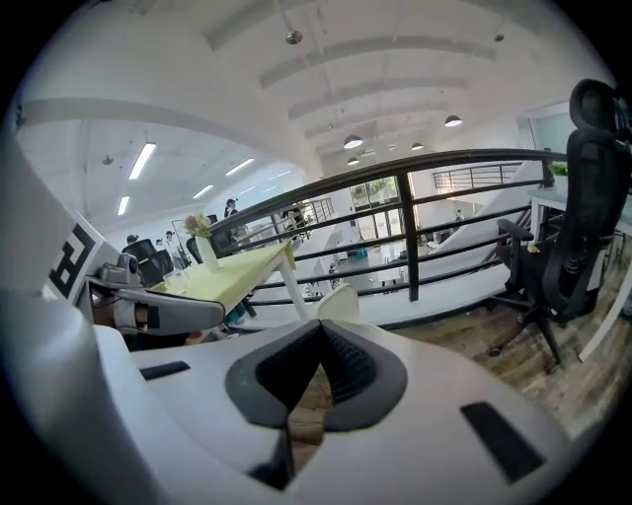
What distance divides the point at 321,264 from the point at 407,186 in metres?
3.14

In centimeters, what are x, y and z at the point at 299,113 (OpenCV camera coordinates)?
(-55.4, -386.3, 337.6)

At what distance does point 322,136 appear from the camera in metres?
4.90

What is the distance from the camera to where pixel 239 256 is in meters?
0.81

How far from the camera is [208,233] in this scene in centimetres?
64.9

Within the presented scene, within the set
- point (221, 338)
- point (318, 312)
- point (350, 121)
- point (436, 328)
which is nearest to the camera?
point (318, 312)

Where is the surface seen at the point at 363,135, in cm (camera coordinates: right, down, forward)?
(184.9, -467.1, 513.6)

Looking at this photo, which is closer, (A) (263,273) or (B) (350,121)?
(A) (263,273)

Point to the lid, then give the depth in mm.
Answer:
(338, 303), 491 mm

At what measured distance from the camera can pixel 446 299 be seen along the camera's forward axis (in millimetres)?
793

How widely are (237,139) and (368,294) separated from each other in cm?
259.4

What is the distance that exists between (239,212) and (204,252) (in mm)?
386

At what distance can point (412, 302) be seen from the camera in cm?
91.1

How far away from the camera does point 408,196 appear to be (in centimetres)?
69.8

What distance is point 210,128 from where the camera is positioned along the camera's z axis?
1290 millimetres

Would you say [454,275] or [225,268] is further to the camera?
[454,275]

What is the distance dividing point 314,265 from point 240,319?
6.642 feet

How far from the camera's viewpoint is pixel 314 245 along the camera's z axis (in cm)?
359.3
